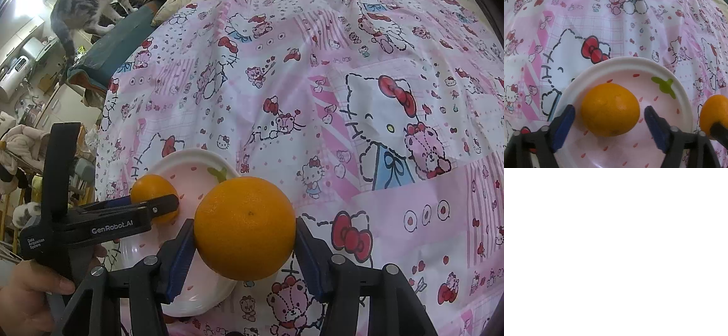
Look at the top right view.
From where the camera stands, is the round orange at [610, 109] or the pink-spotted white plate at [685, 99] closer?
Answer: The round orange
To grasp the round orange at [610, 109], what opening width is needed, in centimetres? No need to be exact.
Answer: 6 centimetres
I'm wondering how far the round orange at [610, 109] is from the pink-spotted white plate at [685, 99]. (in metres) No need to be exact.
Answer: 0.13 metres
